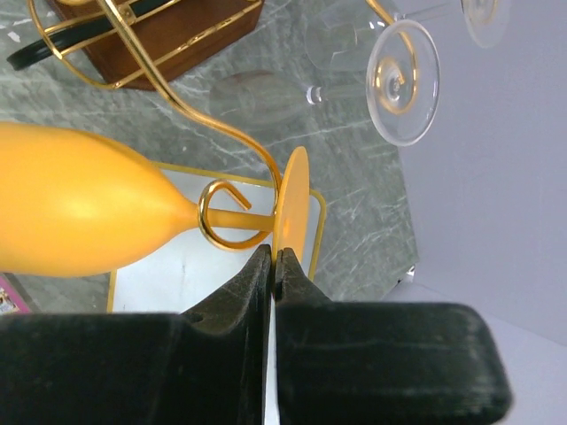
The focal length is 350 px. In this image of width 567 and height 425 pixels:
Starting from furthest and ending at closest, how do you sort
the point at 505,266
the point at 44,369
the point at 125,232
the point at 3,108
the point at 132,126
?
1. the point at 505,266
2. the point at 132,126
3. the point at 3,108
4. the point at 125,232
5. the point at 44,369

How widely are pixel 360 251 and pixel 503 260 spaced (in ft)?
0.773

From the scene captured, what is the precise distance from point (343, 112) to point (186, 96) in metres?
0.249

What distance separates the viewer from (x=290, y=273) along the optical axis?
0.349 feet

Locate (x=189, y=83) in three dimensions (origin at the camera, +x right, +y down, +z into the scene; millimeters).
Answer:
(-116, -145, 398)

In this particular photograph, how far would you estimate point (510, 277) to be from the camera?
0.577 metres

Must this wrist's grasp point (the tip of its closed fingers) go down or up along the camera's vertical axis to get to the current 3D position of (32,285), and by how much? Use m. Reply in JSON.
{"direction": "down", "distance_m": 0.059}

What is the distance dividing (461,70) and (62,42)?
46.5 centimetres

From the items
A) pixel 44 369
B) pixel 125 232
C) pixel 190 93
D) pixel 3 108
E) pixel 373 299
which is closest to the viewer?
pixel 44 369

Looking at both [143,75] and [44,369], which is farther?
[143,75]

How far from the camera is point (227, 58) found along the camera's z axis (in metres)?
0.417

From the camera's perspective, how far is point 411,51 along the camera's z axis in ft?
0.681

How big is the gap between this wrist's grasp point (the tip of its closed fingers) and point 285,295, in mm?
61

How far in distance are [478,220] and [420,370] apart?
62.3 cm

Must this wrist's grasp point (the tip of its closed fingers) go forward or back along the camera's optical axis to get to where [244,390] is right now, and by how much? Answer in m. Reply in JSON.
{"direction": "back", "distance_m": 0.097}

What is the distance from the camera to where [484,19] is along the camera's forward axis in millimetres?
257

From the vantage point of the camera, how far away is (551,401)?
49.3 centimetres

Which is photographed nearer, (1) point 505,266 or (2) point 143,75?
(2) point 143,75

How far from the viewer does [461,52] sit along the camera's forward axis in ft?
1.519

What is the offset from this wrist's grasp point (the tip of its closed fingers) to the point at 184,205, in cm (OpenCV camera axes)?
(-4.8, -1.9, 2.0)

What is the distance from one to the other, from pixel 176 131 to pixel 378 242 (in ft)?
1.389

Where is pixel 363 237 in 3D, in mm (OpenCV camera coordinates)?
(133, 50, 631)

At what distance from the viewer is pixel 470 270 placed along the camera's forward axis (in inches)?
25.28

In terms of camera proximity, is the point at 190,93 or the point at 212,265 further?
the point at 190,93

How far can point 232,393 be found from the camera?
0.043 metres

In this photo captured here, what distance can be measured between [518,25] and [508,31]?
0.037 ft

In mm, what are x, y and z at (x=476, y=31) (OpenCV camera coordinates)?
(136, -131, 253)
